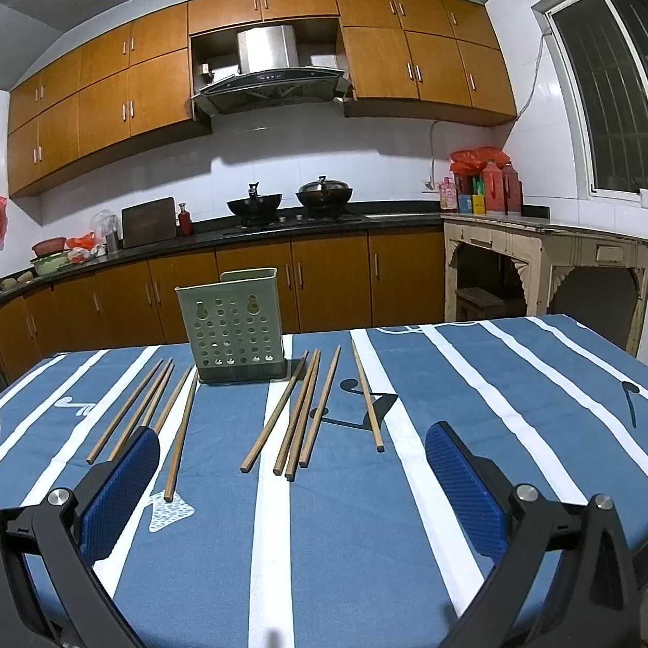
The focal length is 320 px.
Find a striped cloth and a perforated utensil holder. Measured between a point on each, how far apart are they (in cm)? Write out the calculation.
Striped cloth: pixel (350, 566), depth ≈ 17.9 cm
Perforated utensil holder: pixel (231, 318), depth ≈ 41.0 cm
Offset across the image ≈ 21.9 cm
Depth offset = 41.0 − 17.9 = 23.1 cm
Distance = √(offset across the image² + depth offset²) = √(21.9² + 23.1²) = 31.8 cm
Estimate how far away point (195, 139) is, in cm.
179.2
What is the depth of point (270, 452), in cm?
30.3
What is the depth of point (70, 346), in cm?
174.1
